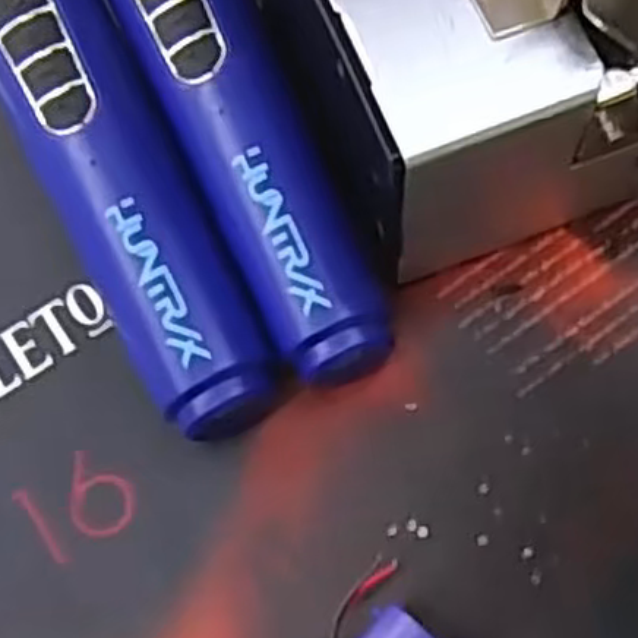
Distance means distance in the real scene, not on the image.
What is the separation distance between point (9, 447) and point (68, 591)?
0.142 feet

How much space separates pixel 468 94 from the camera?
21.7cm

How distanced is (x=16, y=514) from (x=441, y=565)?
0.369 feet

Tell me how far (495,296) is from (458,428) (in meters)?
0.04

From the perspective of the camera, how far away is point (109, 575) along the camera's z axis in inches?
10.52

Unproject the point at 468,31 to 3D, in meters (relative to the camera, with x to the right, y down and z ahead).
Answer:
(0.033, -0.063, 0.221)

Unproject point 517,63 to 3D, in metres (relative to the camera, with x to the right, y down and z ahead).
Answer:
(0.043, -0.056, 0.218)

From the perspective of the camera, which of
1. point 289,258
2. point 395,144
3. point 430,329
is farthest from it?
point 430,329

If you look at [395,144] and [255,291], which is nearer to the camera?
[395,144]

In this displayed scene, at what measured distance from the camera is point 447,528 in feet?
0.87

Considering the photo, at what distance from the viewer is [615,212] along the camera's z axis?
0.29 metres

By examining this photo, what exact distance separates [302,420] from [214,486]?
0.03 metres

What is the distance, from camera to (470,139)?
0.22 metres

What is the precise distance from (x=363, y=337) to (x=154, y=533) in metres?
0.08

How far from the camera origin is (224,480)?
0.913ft

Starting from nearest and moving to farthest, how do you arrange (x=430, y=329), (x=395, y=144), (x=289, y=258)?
(x=395, y=144), (x=289, y=258), (x=430, y=329)

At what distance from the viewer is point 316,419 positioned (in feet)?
0.90

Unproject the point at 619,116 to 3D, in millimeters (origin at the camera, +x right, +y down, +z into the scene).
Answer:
(69, -46, 229)

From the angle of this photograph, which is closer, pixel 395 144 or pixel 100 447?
pixel 395 144

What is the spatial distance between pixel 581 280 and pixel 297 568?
0.11m

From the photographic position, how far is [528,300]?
0.28 m

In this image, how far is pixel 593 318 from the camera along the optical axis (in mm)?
279
